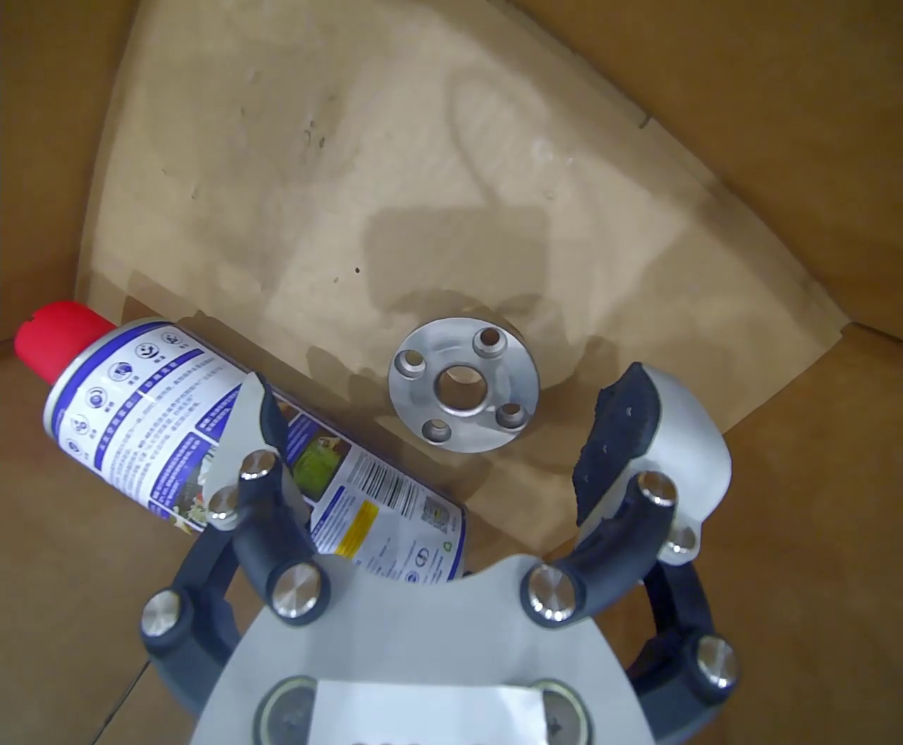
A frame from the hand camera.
Width-wise, the round metal flange at (462, 379) comes in at 55 mm.
The image puts the round metal flange at (462, 379) at a depth of 133 mm.
